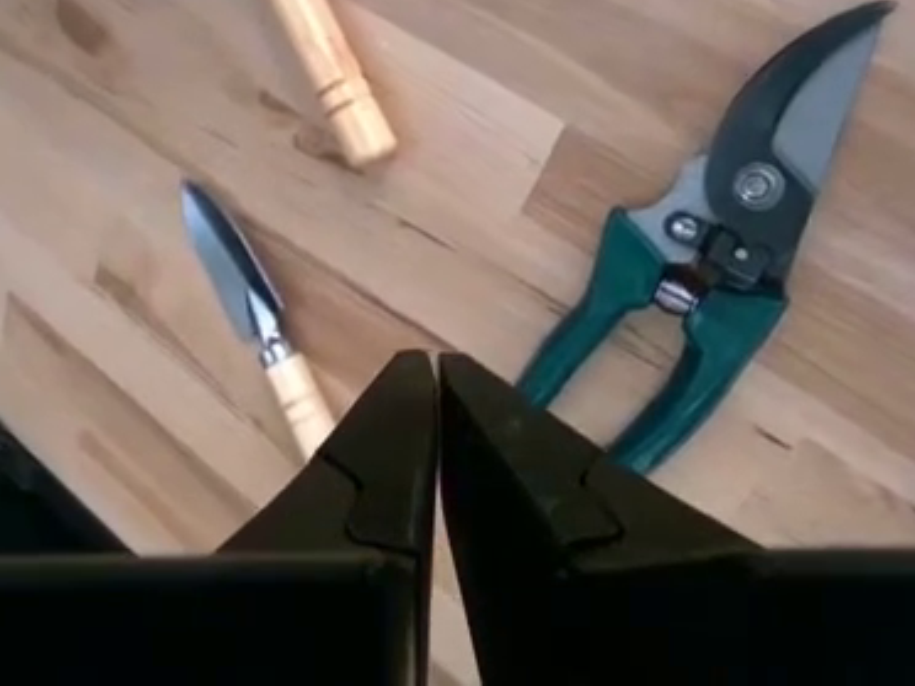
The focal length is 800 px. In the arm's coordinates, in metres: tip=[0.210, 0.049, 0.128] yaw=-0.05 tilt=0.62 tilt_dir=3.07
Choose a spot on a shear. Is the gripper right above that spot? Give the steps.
Shear: at (694, 254)
Spot straight below the gripper: (704, 178)
Gap right in the picture ≈ 0.000 m
Gap up in the picture ≈ -0.021 m
Picture right, in the arm's axes = (cos(yaw), sin(yaw)) = (cos(-0.05), sin(-0.05)) = (0.999, -0.050)
Picture up, in the arm's axes = (-sin(yaw), cos(yaw)) = (0.050, 0.999)
Move = gap right × picture right + gap up × picture up = 0.000 × (0.999, -0.050) + (-0.021) × (0.050, 0.999) = (-0.001, -0.021) m
New position = tip + move = (0.210, 0.049) + (-0.001, -0.021) = (0.209, 0.028) m
Distance to move = √((-0.001)² + (-0.021)²) = 0.021 m
Lined up (within 0.02 m)? 0.021 ≥ 0.02, so no
